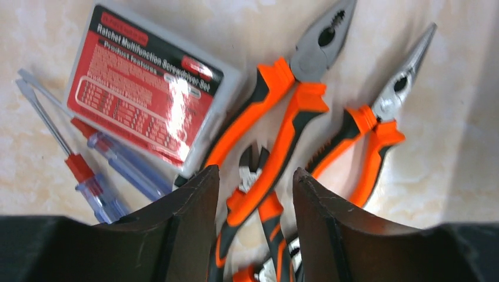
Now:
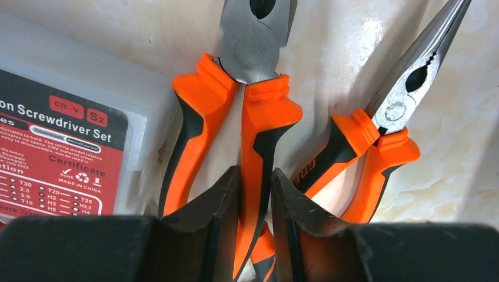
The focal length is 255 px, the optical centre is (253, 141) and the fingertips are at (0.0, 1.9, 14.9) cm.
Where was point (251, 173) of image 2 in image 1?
[284, 139]
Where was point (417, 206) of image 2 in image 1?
[409, 200]
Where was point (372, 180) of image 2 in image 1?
[371, 158]
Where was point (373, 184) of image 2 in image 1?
[372, 161]
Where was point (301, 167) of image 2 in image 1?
[319, 147]
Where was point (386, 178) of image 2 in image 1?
[381, 159]
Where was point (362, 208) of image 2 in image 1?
[363, 183]
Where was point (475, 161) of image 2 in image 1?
[452, 163]
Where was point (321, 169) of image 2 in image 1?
[334, 144]
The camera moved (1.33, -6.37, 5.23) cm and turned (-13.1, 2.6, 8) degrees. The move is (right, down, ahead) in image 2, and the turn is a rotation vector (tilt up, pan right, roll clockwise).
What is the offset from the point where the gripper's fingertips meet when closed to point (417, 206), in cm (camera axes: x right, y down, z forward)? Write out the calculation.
In image 1: (409, 200)
Lens distortion: small
Corrected for the turn = (409, 200) rotated by (13.1, -2.6, -8) degrees = (394, 120)
Disparity in y = 120 − 206 = -86 px
Pixels from centre = 120 − 141 = -21 px
Depth = (focal length × move down − pixels from centre × move ahead) / disparity = (255 × (-6.37) − (-21) × 5.23) / (-86) = (-1624.35 − (-109.83)) / (-86) = -1514.52 / (-86) = 17.6 cm
Right of the camera = (x − centre x) × depth / focal length = (417 − 253) × 17.6 / 255 = 11.3 cm
Down from the camera = (y − centre y) × depth / focal length = (206 − 141) × 17.6 / 255 = 4.5 cm
From the fingertips = (right, down, depth) − fingertips = (11.3, 4.5, 17.6) − (0.0, 1.9, 14.9) = (11.3, 2.6, 2.7) cm
Would the fingertips close on that exact spot? no
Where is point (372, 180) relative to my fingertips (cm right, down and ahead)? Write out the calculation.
In image 1: (371, 158)
Lens distortion: small
Corrected for the turn = (371, 158) rotated by (13.1, -2.6, -8) degrees = (356, 84)
Disparity in y = 84 − 180 = -96 px
Pixels from centre = 84 − 141 = -57 px
Depth = (focal length × move down − pixels from centre × move ahead) / disparity = (255 × (-6.37) − (-57) × 5.23) / (-96) = (-1624.35 − (-298.11)) / (-96) = -1326.24 / (-96) = 13.8 cm
Right of the camera = (x − centre x) × depth / focal length = (372 − 253) × 13.8 / 255 = 6.4 cm
Down from the camera = (y − centre y) × depth / focal length = (180 − 141) × 13.8 / 255 = 2.1 cm
From the fingertips = (right, down, depth) − fingertips = (6.4, 2.1, 13.8) − (0.0, 1.9, 14.9) = (6.4, 0.2, -1.1) cm
Would the fingertips close on that exact spot? no
